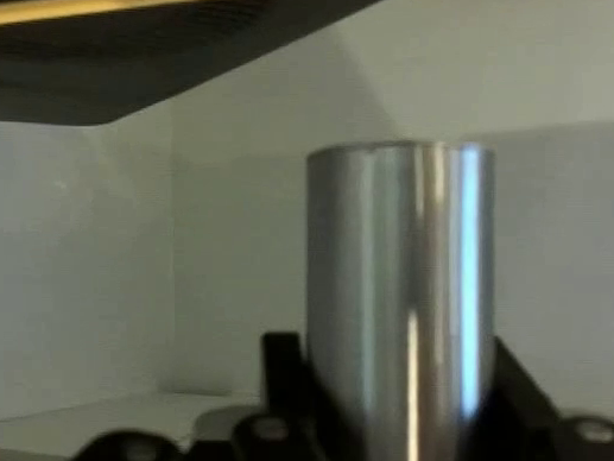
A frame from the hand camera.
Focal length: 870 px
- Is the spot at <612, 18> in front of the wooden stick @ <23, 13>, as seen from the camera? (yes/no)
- no
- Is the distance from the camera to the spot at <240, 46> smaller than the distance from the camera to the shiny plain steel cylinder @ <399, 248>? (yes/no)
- no
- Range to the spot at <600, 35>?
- ~691 millimeters
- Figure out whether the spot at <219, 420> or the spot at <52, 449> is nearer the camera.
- the spot at <219, 420>
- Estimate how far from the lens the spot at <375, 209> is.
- ~134 millimeters
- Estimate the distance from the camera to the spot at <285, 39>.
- ~263 millimeters
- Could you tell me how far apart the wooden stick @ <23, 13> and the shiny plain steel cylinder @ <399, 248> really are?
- ~129 millimeters
